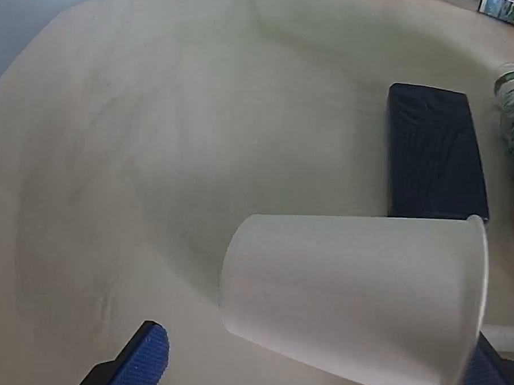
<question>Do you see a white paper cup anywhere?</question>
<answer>yep</answer>
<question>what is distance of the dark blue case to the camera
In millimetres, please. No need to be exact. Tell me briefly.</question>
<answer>It's 170 millimetres away.</answer>
